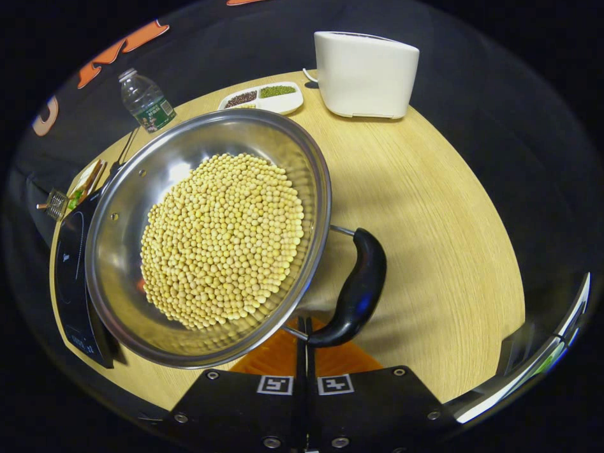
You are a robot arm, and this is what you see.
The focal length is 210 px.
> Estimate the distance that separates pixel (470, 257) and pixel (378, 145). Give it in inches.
7 inches
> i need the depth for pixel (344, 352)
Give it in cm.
9 centimeters
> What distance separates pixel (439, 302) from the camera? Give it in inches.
5 inches
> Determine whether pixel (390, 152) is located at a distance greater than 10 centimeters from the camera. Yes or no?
yes
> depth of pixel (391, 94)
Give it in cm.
20 centimeters
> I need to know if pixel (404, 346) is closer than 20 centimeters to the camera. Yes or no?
yes
